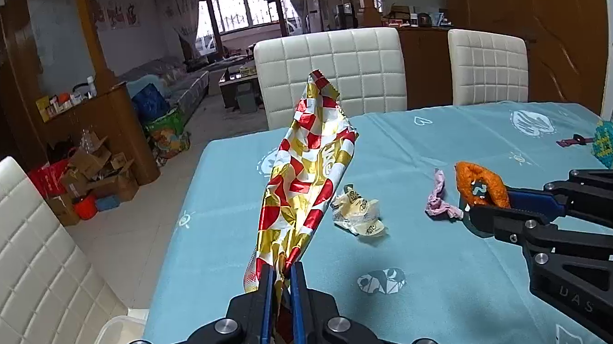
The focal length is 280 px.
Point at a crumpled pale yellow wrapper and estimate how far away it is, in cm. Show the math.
Location: (358, 215)
Edges: (349, 232), (369, 200)
Span in pixels = sqrt((369 - 349)**2 + (232 - 200)**2) = 38 px
Actual span ~ 4.7 cm
Distance from the camera = focal length * actual span / span in pixels = 280 * 4.7 / 38 = 34.6 cm
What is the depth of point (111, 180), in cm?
192.9
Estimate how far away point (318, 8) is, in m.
4.496
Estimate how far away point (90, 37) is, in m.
1.526
